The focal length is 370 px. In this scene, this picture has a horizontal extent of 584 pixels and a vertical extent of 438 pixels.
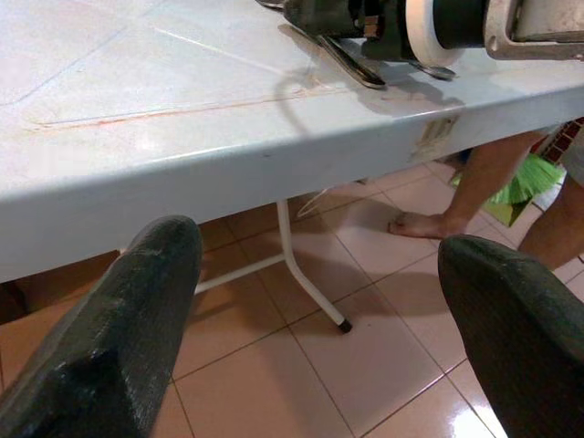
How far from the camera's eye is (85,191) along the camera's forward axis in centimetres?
13.1

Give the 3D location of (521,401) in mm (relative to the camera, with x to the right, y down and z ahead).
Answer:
(40, 34, 67)

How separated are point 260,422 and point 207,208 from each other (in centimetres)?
76.3

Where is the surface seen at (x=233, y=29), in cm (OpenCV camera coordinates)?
(-4.3, -12.2, 24.0)

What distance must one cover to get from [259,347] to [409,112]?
2.581 feet

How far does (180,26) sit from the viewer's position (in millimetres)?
232

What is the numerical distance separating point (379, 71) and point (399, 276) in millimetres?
915

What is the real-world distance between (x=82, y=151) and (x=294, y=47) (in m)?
0.148

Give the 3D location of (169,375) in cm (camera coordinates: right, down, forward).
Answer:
(-2.7, 3.3, 7.7)

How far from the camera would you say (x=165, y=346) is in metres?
0.074

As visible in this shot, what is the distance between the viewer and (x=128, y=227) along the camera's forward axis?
0.497 ft

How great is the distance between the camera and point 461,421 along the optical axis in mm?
844

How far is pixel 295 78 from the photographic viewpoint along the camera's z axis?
0.681 ft

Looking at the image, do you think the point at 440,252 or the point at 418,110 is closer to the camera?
the point at 440,252

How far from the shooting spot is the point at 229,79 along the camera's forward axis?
0.196m

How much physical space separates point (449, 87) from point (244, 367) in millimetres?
781

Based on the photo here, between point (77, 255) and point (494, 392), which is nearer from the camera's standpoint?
point (494, 392)

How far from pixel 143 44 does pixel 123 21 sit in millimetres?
33

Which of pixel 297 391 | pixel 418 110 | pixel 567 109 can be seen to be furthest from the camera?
pixel 297 391

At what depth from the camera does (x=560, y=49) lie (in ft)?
0.524

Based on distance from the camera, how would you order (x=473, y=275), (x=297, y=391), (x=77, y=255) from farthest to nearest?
(x=297, y=391) > (x=77, y=255) > (x=473, y=275)

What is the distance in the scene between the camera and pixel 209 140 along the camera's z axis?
0.158 meters

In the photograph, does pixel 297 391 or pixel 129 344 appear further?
pixel 297 391
